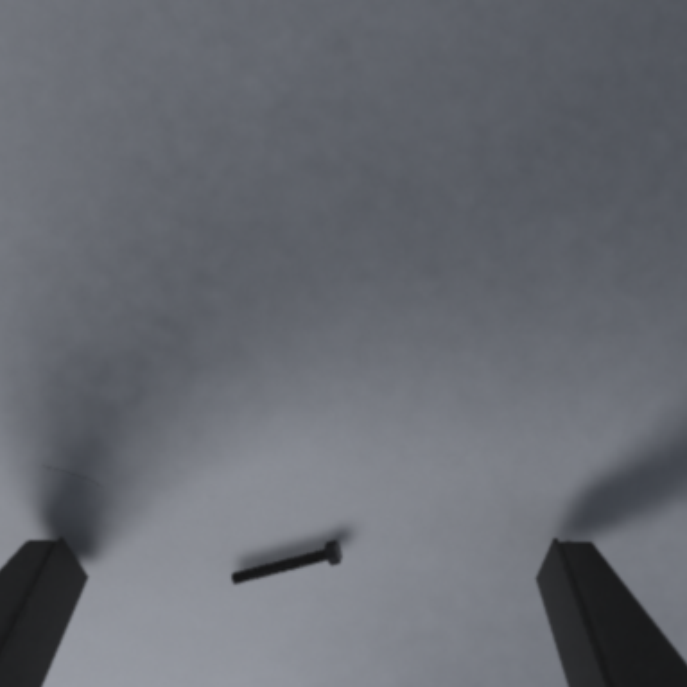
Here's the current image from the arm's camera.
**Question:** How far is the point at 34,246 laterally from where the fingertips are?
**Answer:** Left: 3.8cm.

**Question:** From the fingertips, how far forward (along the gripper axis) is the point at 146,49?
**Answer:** 1.0cm.

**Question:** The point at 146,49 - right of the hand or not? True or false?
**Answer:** False.

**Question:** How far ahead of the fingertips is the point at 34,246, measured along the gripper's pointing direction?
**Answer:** 0.8cm.

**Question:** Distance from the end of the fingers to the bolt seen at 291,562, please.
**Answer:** 0.6cm.

